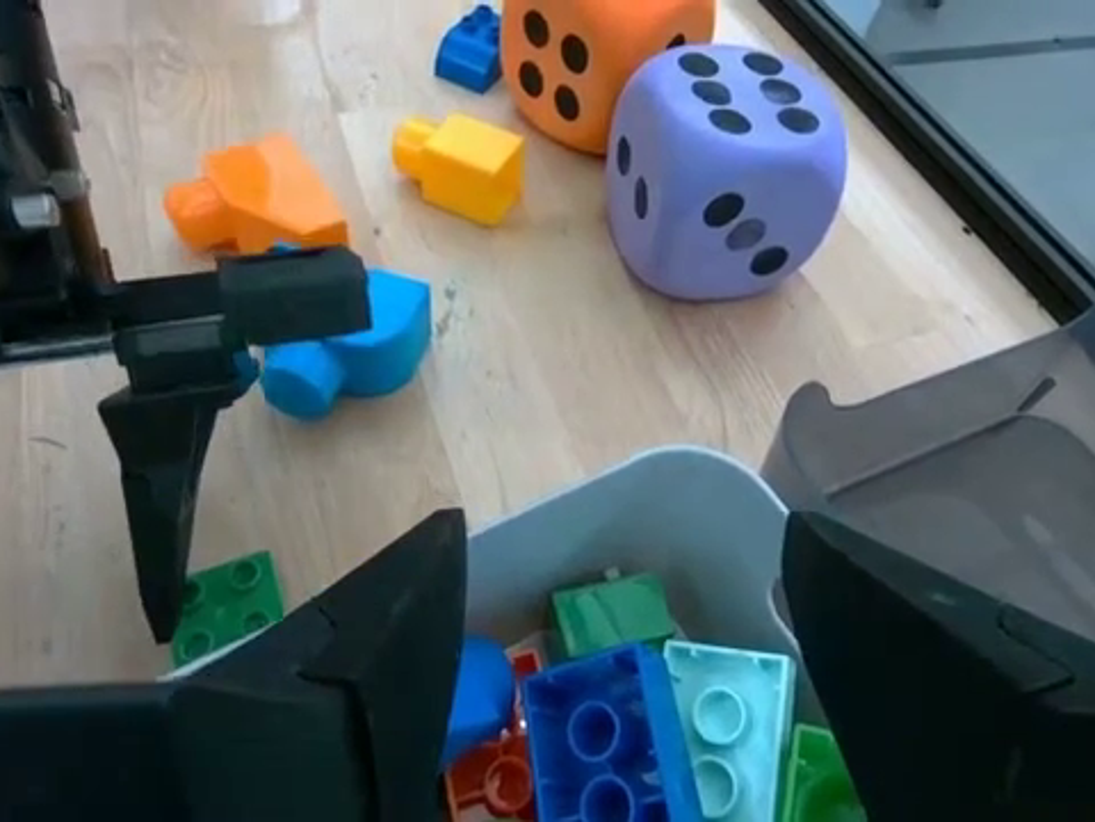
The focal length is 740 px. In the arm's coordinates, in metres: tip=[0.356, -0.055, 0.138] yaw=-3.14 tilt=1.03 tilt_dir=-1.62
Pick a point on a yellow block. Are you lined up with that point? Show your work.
Yellow block: pixel (461, 158)
Spot straight below the gripper: (578, 705)
Gap right in the image ≈ -0.047 m
Gap up in the image ≈ 0.231 m
Image right, in the arm's axes = (cos(yaw), sin(yaw)) = (cos(-3.14), sin(-3.14)) = (-1.000, -0.002)
Image up, in the arm's axes = (-sin(yaw), cos(yaw)) = (0.002, -1.000)
Move = gap right * image right + gap up * image up = -0.047 * (-1.000, -0.002) + 0.231 * (0.002, -1.000) = (0.047, -0.231) m
New position = tip + move = (0.356, -0.055) + (0.047, -0.231) = (0.403, -0.286) m
Distance to move = sqrt(0.047^2 + (-0.231)^2) = 0.236 m
Lined up (within 0.02 m)? 0.236 >= 0.02, so no
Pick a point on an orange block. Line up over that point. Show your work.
Orange block: pixel (256, 195)
Spot straight below the gripper: (578, 705)
Gap right in the image ≈ -0.125 m
Gap up in the image ≈ 0.195 m
Image right, in the arm's axes = (cos(yaw), sin(yaw)) = (cos(-3.14), sin(-3.14)) = (-1.000, -0.002)
Image up, in the arm's axes = (-sin(yaw), cos(yaw)) = (0.002, -1.000)
Move = gap right * image right + gap up * image up = -0.125 * (-1.000, -0.002) + 0.195 * (0.002, -1.000) = (0.125, -0.195) m
New position = tip + move = (0.356, -0.055) + (0.125, -0.195) = (0.481, -0.250) m
Distance to move = sqrt(0.125^2 + (-0.195)^2) = 0.232 m
Lined up already (within 0.02 m)? 0.232 >= 0.02, so no
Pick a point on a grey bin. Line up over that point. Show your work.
Grey bin: pixel (706, 508)
Spot straight below the gripper: (578, 705)
Gap right in the image ≈ 0.034 m
Gap up in the image ≈ 0.052 m
Image right, in the arm's axes = (cos(yaw), sin(yaw)) = (cos(-3.14), sin(-3.14)) = (-1.000, -0.002)
Image up, in the arm's axes = (-sin(yaw), cos(yaw)) = (0.002, -1.000)
Move = gap right * image right + gap up * image up = 0.034 * (-1.000, -0.002) + 0.052 * (0.002, -1.000) = (-0.034, -0.052) m
New position = tip + move = (0.356, -0.055) + (-0.034, -0.052) = (0.322, -0.107) m
Distance to move = sqrt((-0.034)^2 + (-0.052)^2) = 0.062 m
Lined up already (within 0.02 m)? 0.062 >= 0.02, so no
